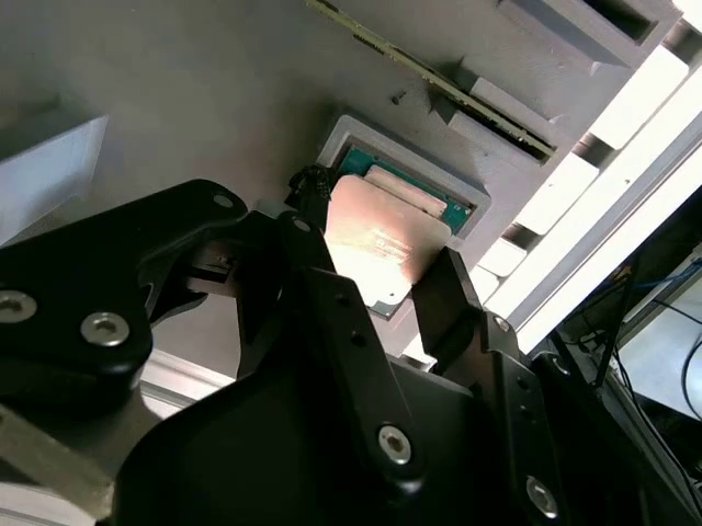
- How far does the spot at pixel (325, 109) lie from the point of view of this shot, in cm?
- Its depth is about 14.1cm.
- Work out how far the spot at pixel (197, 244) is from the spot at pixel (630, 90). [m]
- 0.145m
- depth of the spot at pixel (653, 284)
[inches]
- That's 35.7in.
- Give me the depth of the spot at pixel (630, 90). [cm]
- Around 14.3cm.
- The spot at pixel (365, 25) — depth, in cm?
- Its depth is about 12.8cm.
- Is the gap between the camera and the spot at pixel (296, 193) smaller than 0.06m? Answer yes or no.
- No.
